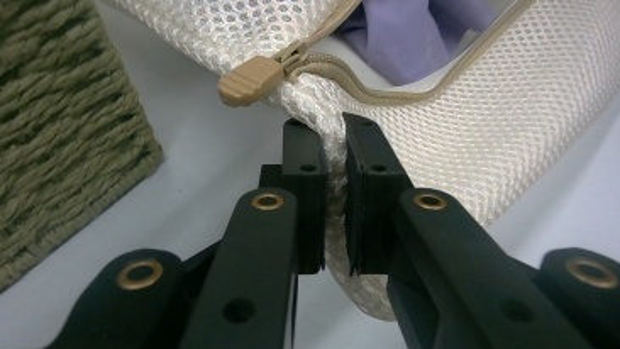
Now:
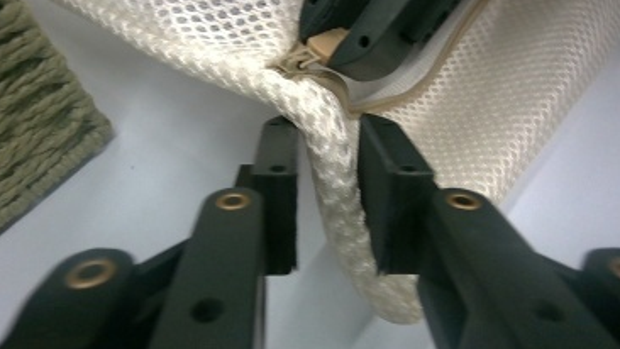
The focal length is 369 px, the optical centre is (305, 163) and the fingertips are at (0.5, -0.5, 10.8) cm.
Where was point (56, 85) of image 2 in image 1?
[128, 116]
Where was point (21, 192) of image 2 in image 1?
[85, 208]
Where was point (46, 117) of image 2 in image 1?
[115, 143]
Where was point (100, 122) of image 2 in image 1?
[155, 148]
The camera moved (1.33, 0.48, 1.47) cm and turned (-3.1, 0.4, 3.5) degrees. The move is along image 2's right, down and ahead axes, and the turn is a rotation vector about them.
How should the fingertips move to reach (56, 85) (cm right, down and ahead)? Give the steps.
In image 1: (128, 116)
Lens distortion: small
Without the rotation = (128, 116) rotated by (3.1, -0.4, -3.5) degrees = (120, 107)
Parallax in x = 120 - 56 = 64 px
Pixels from centre = 120 - 305 = -185 px
Depth = (focal length × move right - pixels from centre × move ahead) / parallax = (369 × 1.33 - (-185) × 1.47) / 64 = (490.77 - (-271.95)) / 64 = 762.72 / 64 = 11.9 cm
Right of the camera = (x - centre x) × depth / focal length = (56 - 305) × 11.9 / 369 = -8.0 cm
Down from the camera = (y - centre y) × depth / focal length = (85 - 163) × 11.9 / 369 = -2.5 cm
From the fingertips = (right, down, depth) - fingertips = (-8.0, -2.5, 11.9) - (0.5, -0.5, 10.8) = (-8.5, -2.0, 1.1) cm
Between the fingers? no
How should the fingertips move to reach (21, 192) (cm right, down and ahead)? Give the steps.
In image 1: (85, 208)
Lens distortion: small
Without the rotation = (85, 208) rotated by (3.1, -0.4, -3.5) degrees = (85, 201)
Parallax in x = 85 - 21 = 64 px
Pixels from centre = 85 - 305 = -220 px
Depth = (focal length × move right - pixels from centre × move ahead) / parallax = (369 × 1.33 - (-220) × 1.47) / 64 = (490.77 - (-323.4)) / 64 = 814.17 / 64 = 12.7 cm
Right of the camera = (x - centre x) × depth / focal length = (21 - 305) × 12.7 / 369 = -9.8 cm
Down from the camera = (y - centre y) × depth / focal length = (192 - 163) × 12.7 / 369 = 1.0 cm
From the fingertips = (right, down, depth) - fingertips = (-9.8, 1.0, 12.7) - (0.5, -0.5, 10.8) = (-10.3, 1.5, 1.9) cm
Between the fingers? no
